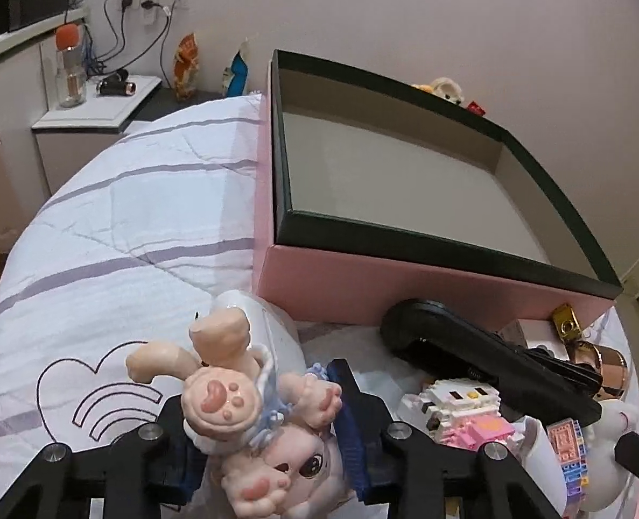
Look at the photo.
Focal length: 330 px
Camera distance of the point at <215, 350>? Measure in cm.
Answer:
About 7.7 cm
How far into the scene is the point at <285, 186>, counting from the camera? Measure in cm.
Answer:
About 11.6 cm
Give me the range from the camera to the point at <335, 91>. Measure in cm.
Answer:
About 28.9 cm
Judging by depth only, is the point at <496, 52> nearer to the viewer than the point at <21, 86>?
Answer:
No
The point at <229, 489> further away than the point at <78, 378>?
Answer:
No
